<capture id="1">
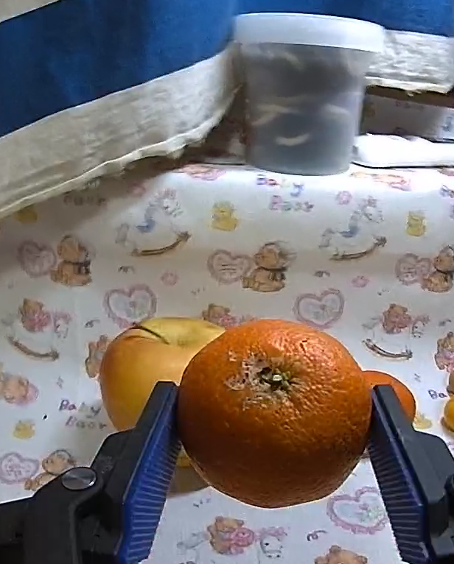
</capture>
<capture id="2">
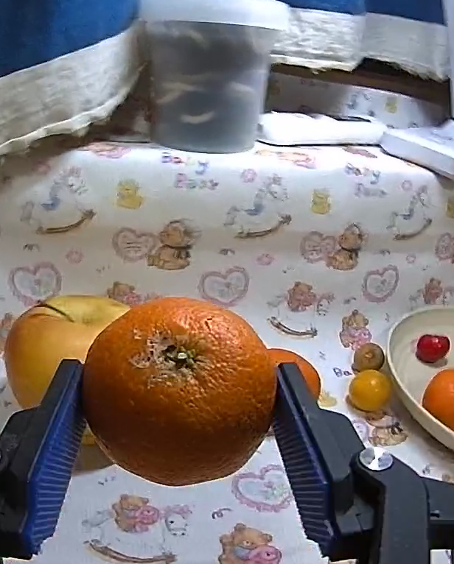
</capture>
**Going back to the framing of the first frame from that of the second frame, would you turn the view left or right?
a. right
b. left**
b.

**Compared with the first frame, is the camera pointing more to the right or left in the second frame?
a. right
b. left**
a.

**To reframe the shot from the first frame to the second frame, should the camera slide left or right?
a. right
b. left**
a.

